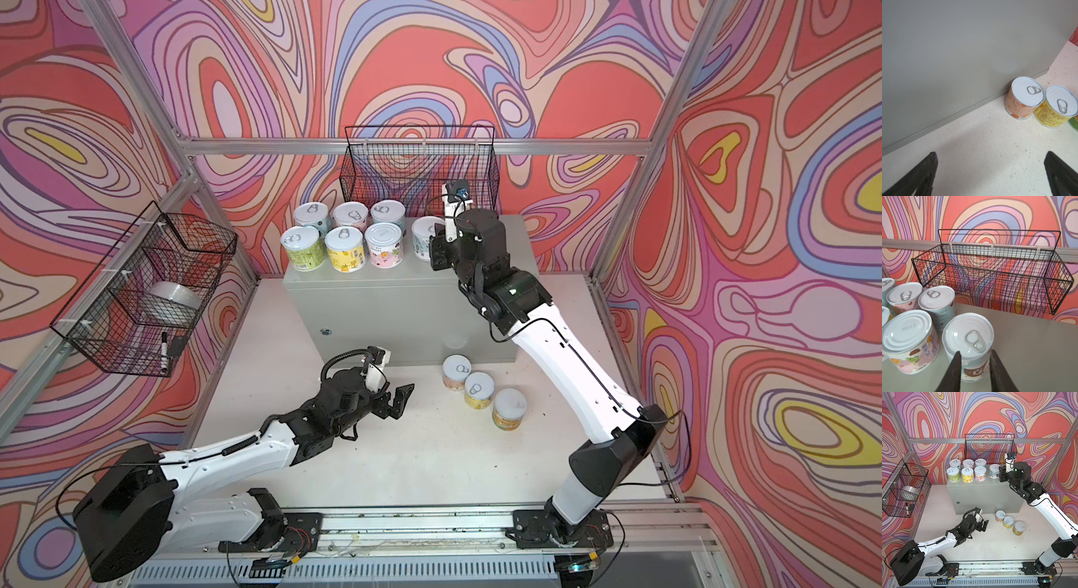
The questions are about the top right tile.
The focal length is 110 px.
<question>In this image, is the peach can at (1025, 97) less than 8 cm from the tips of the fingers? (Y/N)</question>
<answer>N</answer>
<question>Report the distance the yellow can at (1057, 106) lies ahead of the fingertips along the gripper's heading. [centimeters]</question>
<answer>It's 13.3 cm.</answer>
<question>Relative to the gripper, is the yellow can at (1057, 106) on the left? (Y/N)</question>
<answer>N</answer>
